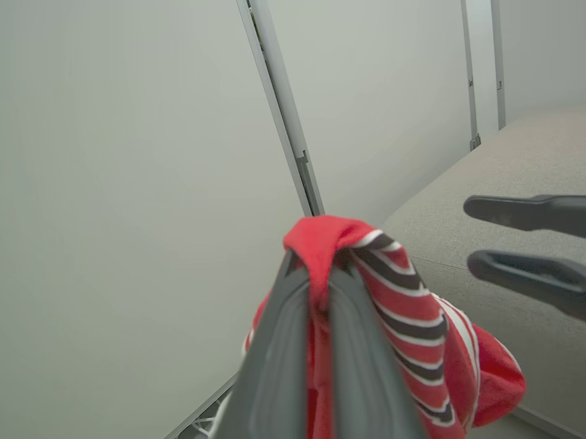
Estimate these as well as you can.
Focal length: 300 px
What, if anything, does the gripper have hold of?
A red striped piece of fabric
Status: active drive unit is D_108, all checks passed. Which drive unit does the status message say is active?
D_108
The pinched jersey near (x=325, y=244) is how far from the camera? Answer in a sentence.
Its depth is about 8.5 cm.
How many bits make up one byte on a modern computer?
Eight bits
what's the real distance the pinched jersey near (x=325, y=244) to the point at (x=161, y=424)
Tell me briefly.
Estimated: 77.7 cm.
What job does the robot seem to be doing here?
It seems to be picking up or moving a piece of clothing or cloth.
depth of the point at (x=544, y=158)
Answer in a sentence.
The depth is 58.1 cm.
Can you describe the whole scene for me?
Dark gripper fingers pinch a red cloth with white and dark stripes in the middle of the view. Behind it are plain pale panels with narrow metal-looking strips, and a light grey, fabric-like surface on the right. Another pair of dark finger-like tips reaches in from the right edge.
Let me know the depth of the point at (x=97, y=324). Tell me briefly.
Estimated at 56.7 cm.
